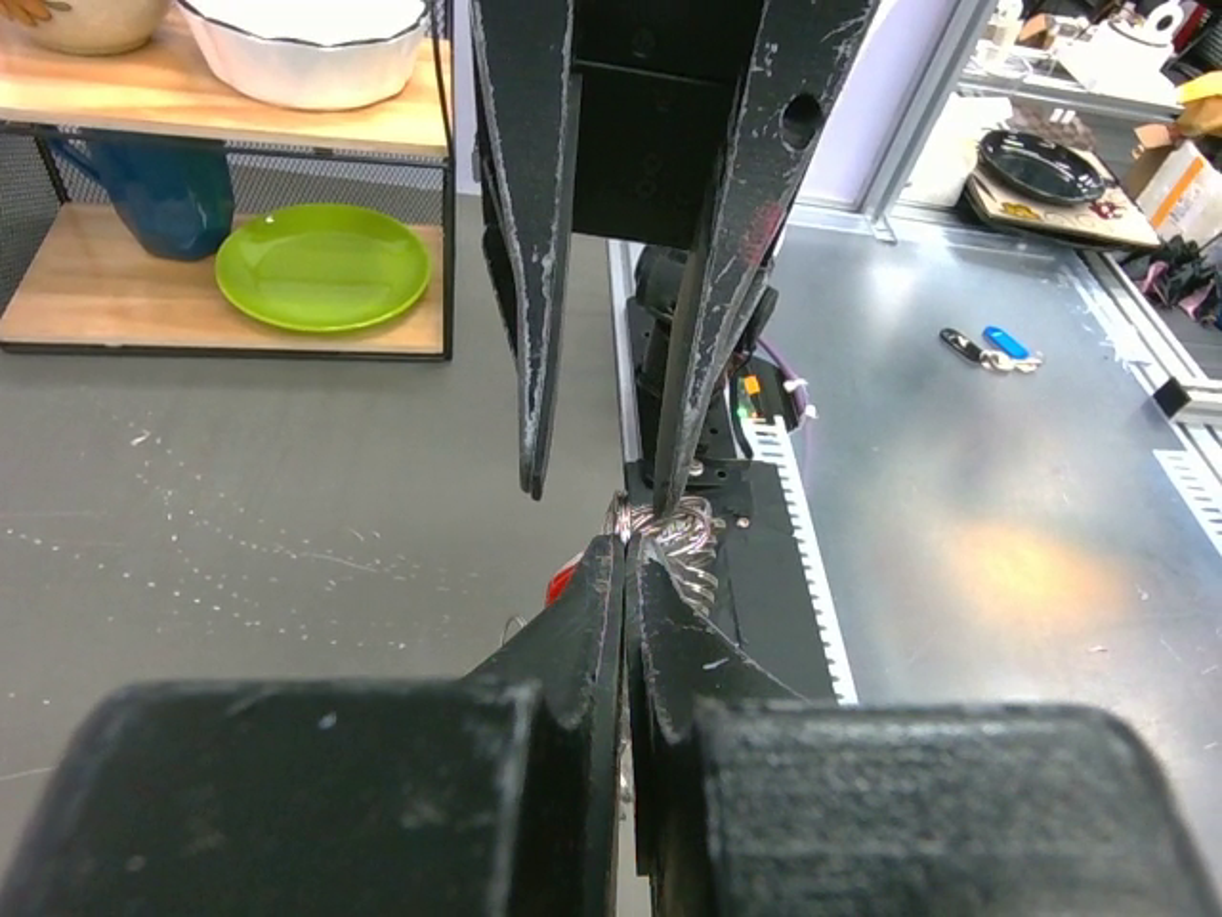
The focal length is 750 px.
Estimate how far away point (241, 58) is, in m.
0.400
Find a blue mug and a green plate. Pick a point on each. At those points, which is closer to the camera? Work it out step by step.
Blue mug: at (172, 190), depth: about 50.5 cm
Green plate: at (319, 268), depth: about 56.4 cm
Comparison: 50.5 < 56.4
Answer: blue mug
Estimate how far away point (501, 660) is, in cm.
8.7
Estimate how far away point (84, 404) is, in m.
0.474
